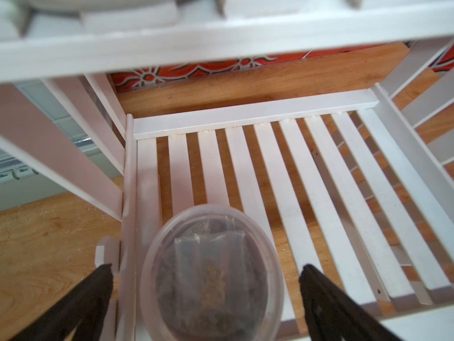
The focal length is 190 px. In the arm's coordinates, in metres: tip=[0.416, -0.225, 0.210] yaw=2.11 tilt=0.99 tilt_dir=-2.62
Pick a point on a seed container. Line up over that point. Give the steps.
Seed container: at (210, 272)
Where the gripper would land: (203, 273)
Error right in the image ≈ 0.004 m
Error up in the image ≈ 0.000 m
Image right, in the arm's axes = (cos(yaw), sin(yaw)) = (cos(2.11), sin(2.11)) = (-0.513, 0.858)
Image up, in the arm's axes = (-sin(yaw), cos(yaw)) = (-0.858, -0.513)
Move = error right × image right + error up × image up = 0.004 × (-0.513, 0.858) + 0.000 × (-0.858, -0.513) = (-0.002, 0.003) m
New position = tip + move = (0.416, -0.225) + (-0.002, 0.003) = (0.414, -0.222) m
Length of the move = √((-0.002)² + 0.003²) = 0.004 m
Lined up to begin with (within 0.02 m)? 0.004 < 0.02, so yes
